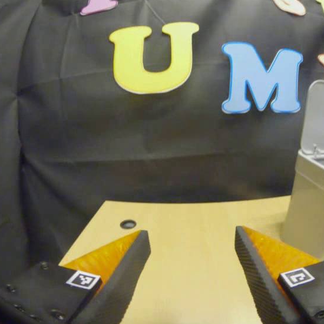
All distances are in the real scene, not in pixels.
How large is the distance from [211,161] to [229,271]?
1.904 feet

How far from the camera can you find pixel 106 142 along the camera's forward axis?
89.2cm

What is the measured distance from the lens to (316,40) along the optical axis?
1.923 ft

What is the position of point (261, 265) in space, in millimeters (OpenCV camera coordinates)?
(56, 74, 86)

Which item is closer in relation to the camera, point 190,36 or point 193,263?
point 193,263

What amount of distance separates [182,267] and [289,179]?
31.30 inches

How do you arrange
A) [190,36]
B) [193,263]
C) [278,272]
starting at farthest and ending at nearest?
[190,36]
[193,263]
[278,272]

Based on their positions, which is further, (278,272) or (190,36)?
(190,36)

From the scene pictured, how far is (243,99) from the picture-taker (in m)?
0.776

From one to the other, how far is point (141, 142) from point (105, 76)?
405 millimetres

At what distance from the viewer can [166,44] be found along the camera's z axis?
73.0cm

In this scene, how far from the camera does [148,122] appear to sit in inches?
33.37

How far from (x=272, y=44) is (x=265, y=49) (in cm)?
7.0

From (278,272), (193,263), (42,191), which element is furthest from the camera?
(42,191)

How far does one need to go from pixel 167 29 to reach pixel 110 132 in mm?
647

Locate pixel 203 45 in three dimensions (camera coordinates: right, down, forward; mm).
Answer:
(178, -626, 720)

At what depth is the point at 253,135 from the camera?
823 mm

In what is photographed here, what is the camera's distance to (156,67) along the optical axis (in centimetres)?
77.2

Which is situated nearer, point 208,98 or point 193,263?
point 193,263

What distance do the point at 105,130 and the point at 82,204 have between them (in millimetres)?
506

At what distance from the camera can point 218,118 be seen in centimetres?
81.6

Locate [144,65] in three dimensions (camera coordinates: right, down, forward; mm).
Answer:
(-99, -503, 773)

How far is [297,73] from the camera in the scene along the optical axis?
2.256 ft
